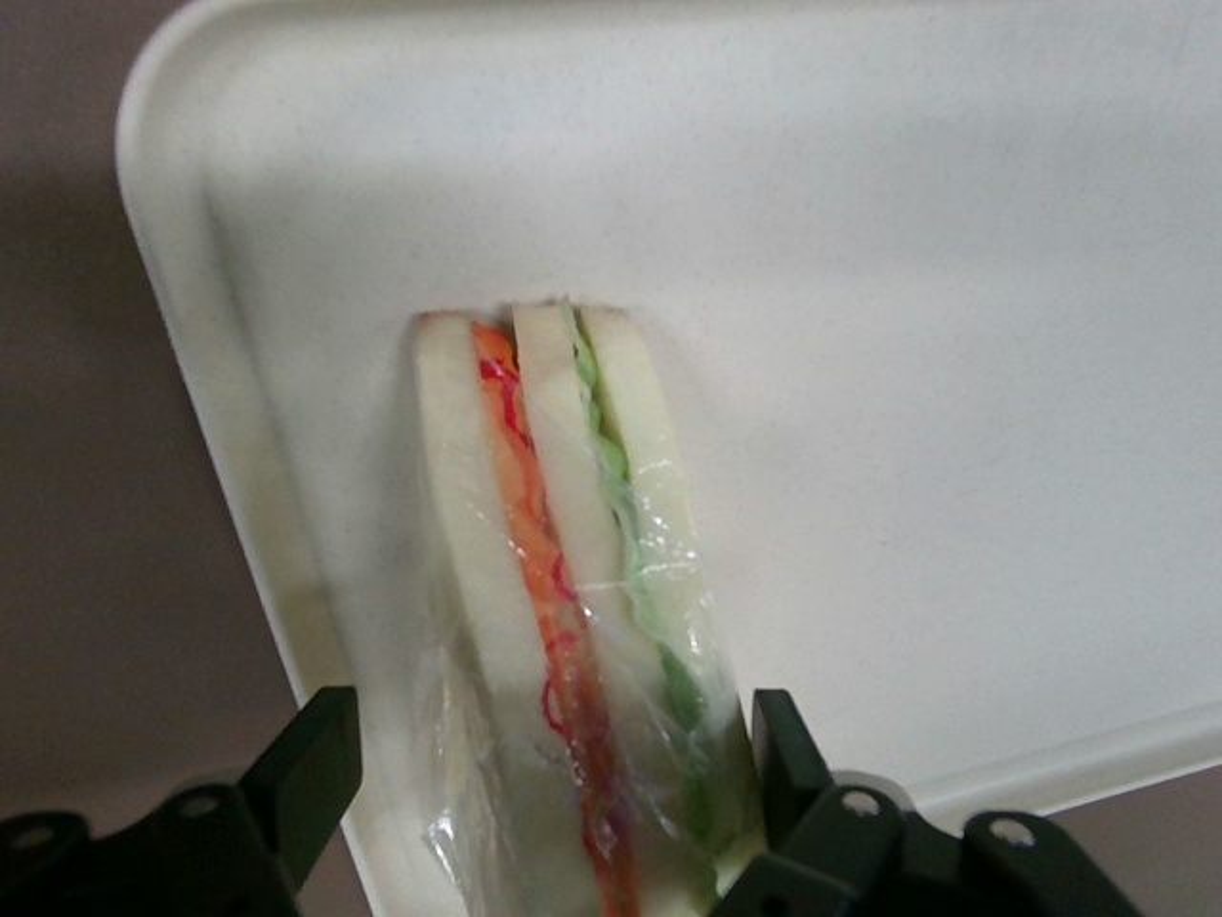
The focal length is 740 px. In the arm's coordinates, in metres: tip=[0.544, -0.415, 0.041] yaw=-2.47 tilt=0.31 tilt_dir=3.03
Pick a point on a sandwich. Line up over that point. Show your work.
Sandwich: at (564, 574)
Going straight down, the gripper lands at: (561, 705)
Error right in the picture ≈ 0.000 m
Error up in the picture ≈ 0.042 m
Picture right, in the arm's axes = (cos(yaw), sin(yaw)) = (cos(-2.47), sin(-2.47)) = (-0.783, -0.622)
Picture up, in the arm's axes = (-sin(yaw), cos(yaw)) = (0.622, -0.783)
Move = error right · picture right + error up · picture up = 0.000 · (-0.783, -0.622) + 0.042 · (0.622, -0.783) = (0.026, -0.033) m
New position = tip + move = (0.544, -0.415) + (0.026, -0.033) = (0.570, -0.448) m
Distance to move = √(0.026² + (-0.033)²) = 0.042 m
Lined up already (within 0.02 m)? 0.042 ≥ 0.02, so no
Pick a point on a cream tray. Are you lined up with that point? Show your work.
Cream tray: at (917, 287)
Going straight down, the gripper lands at: (561, 705)
Error right in the picture ≈ 0.100 m
Error up in the picture ≈ 0.082 m
Picture right, in the arm's axes = (cos(yaw), sin(yaw)) = (cos(-2.47), sin(-2.47)) = (-0.783, -0.622)
Picture up, in the arm's axes = (-sin(yaw), cos(yaw)) = (0.622, -0.783)
Move = error right · picture right + error up · picture up = 0.100 · (-0.783, -0.622) + 0.082 · (0.622, -0.783) = (-0.027, -0.126) m
New position = tip + move = (0.544, -0.415) + (-0.027, -0.126) = (0.517, -0.541) m
Distance to move = √((-0.027)² + (-0.126)²) = 0.129 m
Lined up (within 0.02 m)? 0.129 ≥ 0.02, so no
